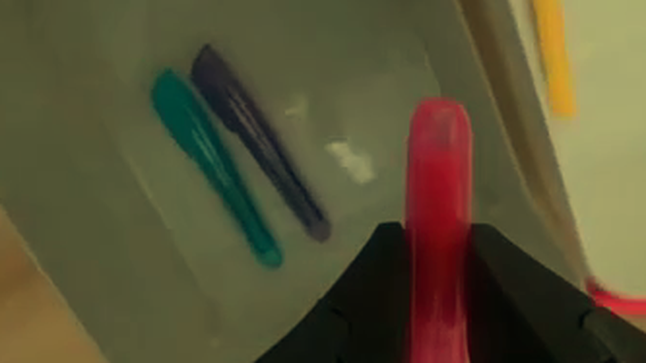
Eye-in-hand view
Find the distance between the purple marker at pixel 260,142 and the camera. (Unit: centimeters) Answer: around 24.7 cm
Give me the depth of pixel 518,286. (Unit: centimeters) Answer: around 7.8 cm
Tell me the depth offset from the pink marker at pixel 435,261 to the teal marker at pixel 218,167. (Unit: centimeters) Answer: around 15.0 cm
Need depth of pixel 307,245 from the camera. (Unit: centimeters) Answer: around 26.6 cm
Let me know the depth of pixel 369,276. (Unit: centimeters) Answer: around 8.3 cm
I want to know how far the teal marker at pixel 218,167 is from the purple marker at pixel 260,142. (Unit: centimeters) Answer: around 1.9 cm
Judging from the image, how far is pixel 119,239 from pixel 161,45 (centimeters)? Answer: around 7.2 cm
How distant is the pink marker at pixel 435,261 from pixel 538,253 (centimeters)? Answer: around 13.4 cm
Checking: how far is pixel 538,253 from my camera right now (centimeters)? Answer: around 21.8 cm
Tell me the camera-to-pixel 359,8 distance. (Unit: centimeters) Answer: around 23.5 cm
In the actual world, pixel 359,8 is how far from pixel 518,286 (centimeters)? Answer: around 17.5 cm
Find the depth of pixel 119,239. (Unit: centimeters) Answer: around 23.7 cm
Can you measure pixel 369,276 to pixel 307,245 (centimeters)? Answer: around 18.4 cm
